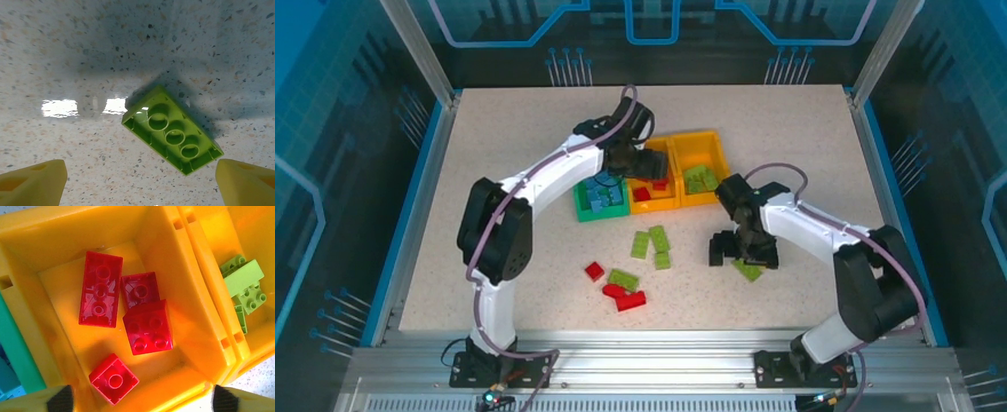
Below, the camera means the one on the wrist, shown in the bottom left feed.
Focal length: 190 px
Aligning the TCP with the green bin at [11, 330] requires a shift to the left.
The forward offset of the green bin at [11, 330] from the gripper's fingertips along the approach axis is 24 mm.
